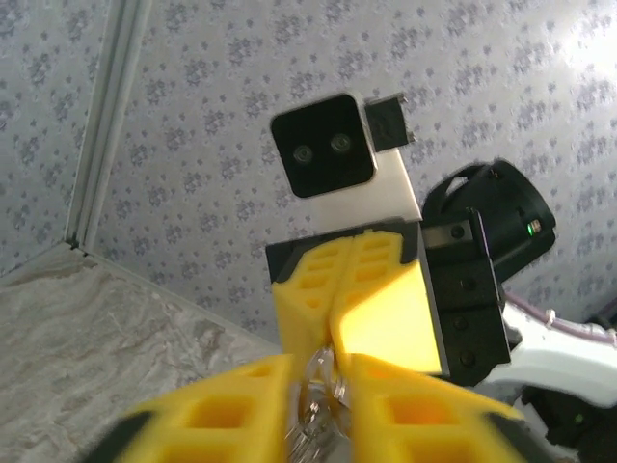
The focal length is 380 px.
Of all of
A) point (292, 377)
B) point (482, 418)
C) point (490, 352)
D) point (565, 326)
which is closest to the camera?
point (482, 418)

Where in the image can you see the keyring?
[318, 410]

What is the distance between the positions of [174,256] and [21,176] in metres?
0.31

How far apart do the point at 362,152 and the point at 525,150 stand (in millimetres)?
566

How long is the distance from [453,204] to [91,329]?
64.4 centimetres

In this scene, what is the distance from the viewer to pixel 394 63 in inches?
23.47

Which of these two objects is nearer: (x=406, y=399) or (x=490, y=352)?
(x=406, y=399)

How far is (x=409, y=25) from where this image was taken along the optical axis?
571 mm

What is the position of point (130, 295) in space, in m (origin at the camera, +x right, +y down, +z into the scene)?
(-0.358, 0.124, 0.737)

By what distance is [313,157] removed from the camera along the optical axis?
0.18 m

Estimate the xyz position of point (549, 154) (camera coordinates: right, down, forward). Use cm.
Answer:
(38.9, -12.7, 61.8)

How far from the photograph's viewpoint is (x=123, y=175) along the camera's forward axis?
755mm

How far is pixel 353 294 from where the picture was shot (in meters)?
0.11

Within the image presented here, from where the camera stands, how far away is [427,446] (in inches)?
2.30

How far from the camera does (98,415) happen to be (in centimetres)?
53.9

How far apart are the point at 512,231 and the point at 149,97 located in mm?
662

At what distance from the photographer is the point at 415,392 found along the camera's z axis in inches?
2.79

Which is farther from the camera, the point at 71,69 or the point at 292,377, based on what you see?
the point at 71,69
